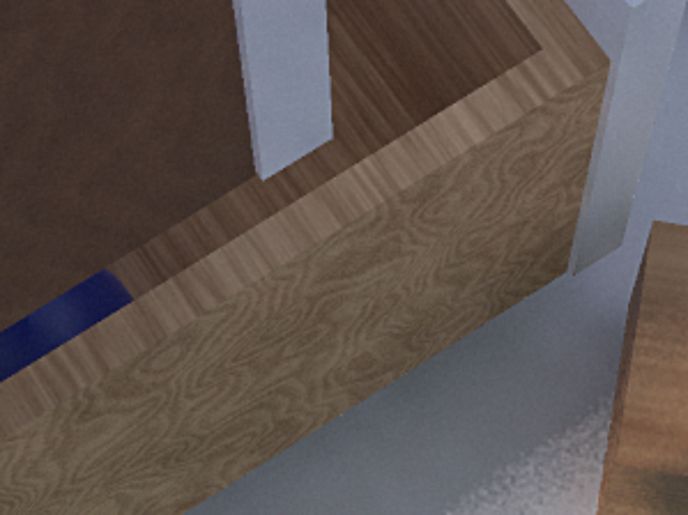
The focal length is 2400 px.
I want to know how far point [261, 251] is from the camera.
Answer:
389 millimetres
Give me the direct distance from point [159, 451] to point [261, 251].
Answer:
62 millimetres
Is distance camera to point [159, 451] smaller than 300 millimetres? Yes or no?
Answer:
no
